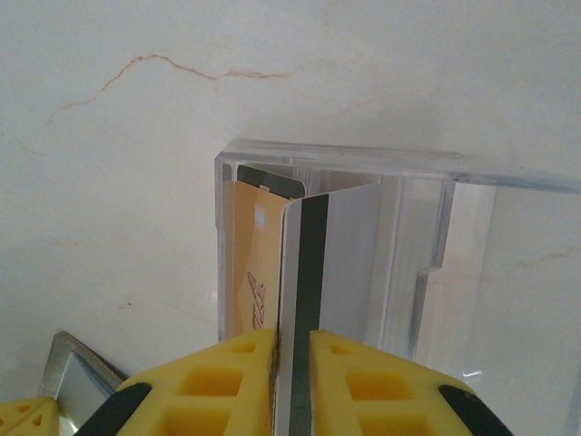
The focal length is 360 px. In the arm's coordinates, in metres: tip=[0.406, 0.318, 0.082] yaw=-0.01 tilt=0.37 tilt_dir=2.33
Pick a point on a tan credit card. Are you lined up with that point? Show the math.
Tan credit card: at (252, 268)
Where the gripper would land: (293, 345)
Gap right in the picture ≈ -0.022 m
Gap up in the picture ≈ 0.010 m
Picture right, in the arm's axes = (cos(yaw), sin(yaw)) = (cos(-0.01), sin(-0.01)) = (1.000, -0.010)
Picture up, in the arm's axes = (-sin(yaw), cos(yaw)) = (0.010, 1.000)
Move = gap right × picture right + gap up × picture up = -0.022 × (1.000, -0.010) + 0.010 × (0.010, 1.000) = (-0.022, 0.010) m
Target = tip + move = (0.406, 0.318) + (-0.022, 0.010) = (0.384, 0.328) m
Distance to move = √((-0.022)² + 0.010²) = 0.024 m
Lined up (within 0.02 m)? 0.024 ≥ 0.02, so no
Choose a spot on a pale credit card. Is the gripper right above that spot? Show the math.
Pale credit card: at (340, 241)
Where the gripper would land: (293, 345)
Gap right in the picture ≈ 0.009 m
Gap up in the picture ≈ 0.023 m
Picture right, in the arm's axes = (cos(yaw), sin(yaw)) = (cos(-0.01), sin(-0.01)) = (1.000, -0.010)
Picture up, in the arm's axes = (-sin(yaw), cos(yaw)) = (0.010, 1.000)
Move = gap right × picture right + gap up × picture up = 0.009 × (1.000, -0.010) + 0.023 × (0.010, 1.000) = (0.009, 0.023) m
Target = tip + move = (0.406, 0.318) + (0.009, 0.023) = (0.415, 0.341) m
Distance to move = √(0.009² + 0.023²) = 0.025 m
Lined up (within 0.02 m)? 0.025 ≥ 0.02, so no
